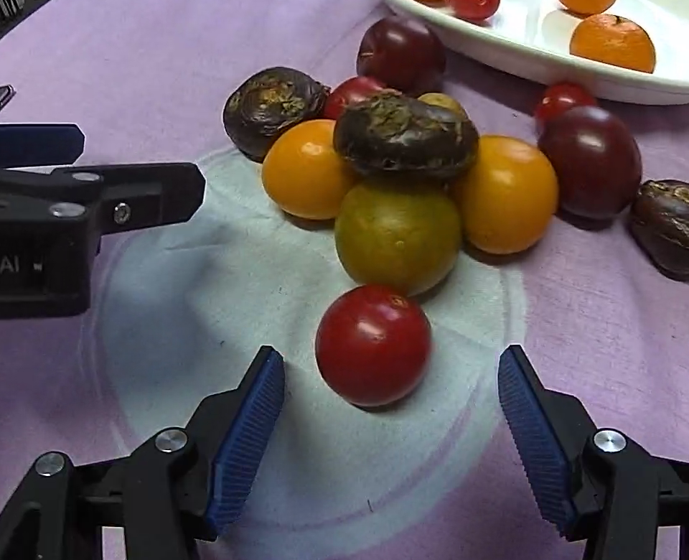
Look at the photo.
- the camera and point x=206, y=71 more than 50 cm apart?
(1) No (2) Yes
- (1)
- I want to know how far point x=675, y=302 is from the camera.
(1) 34 cm (2) 21 cm (3) 8 cm (4) 13 cm
- (4)
- camera to point x=619, y=518 distance pls
(1) 11 cm (2) 45 cm (3) 5 cm (4) 22 cm
- (3)
- How far from the camera would you say point x=644, y=332 is?
(1) 25 cm (2) 6 cm (3) 12 cm (4) 3 cm
- (3)
- I want the one farther from the camera, point x=549, y=377 or point x=479, y=109.
(1) point x=549, y=377 (2) point x=479, y=109
- (2)
- Estimate the real-world distance between point x=461, y=339 and point x=206, y=71.
(1) 42 cm (2) 20 cm
- (2)
